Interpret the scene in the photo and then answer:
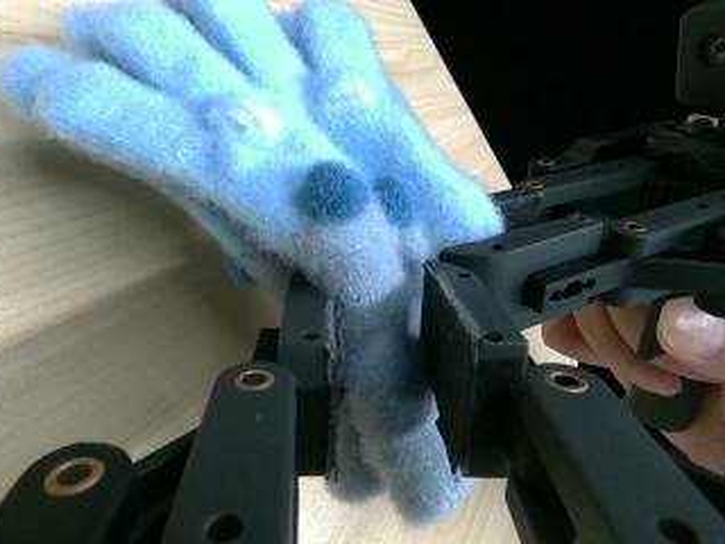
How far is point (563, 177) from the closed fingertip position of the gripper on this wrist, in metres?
0.083

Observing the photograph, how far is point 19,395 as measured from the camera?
0.089m

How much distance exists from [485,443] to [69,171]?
0.358 feet

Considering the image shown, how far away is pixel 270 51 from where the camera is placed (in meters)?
0.096

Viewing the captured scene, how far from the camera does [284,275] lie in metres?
0.096

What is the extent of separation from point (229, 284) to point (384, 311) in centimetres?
6.4

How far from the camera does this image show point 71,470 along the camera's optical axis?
0.053 m

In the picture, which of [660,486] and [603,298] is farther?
[603,298]

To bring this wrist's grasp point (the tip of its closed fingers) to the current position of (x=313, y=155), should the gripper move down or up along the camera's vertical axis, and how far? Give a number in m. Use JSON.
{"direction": "up", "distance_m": 0.029}

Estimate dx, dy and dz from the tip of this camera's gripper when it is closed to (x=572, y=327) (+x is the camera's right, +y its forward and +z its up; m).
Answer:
(0.077, 0.080, -0.014)

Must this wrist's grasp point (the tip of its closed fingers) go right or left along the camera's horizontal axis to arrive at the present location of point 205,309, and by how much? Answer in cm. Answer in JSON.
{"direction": "left", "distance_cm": 4.6}

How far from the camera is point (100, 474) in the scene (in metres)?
0.051

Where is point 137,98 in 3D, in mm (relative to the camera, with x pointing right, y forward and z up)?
(-38, 81, 29)

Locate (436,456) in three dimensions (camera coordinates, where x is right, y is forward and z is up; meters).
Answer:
(0.013, 0.088, -0.033)

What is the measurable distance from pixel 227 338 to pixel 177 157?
64mm

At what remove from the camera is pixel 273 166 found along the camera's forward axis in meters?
0.088

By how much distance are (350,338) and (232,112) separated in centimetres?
4.6

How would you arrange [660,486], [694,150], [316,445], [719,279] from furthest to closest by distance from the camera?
1. [694,150]
2. [719,279]
3. [316,445]
4. [660,486]

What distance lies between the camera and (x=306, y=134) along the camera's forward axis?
9.3 centimetres

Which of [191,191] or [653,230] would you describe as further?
[653,230]

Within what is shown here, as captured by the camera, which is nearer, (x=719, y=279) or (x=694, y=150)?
(x=719, y=279)

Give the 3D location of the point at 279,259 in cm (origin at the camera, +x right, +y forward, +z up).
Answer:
(-1.6, 9.4, 0.2)

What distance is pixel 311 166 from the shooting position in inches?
3.58

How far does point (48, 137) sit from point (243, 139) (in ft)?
0.199

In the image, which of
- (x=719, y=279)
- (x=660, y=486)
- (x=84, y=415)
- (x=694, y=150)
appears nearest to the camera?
(x=660, y=486)

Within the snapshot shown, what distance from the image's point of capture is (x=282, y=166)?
89 millimetres
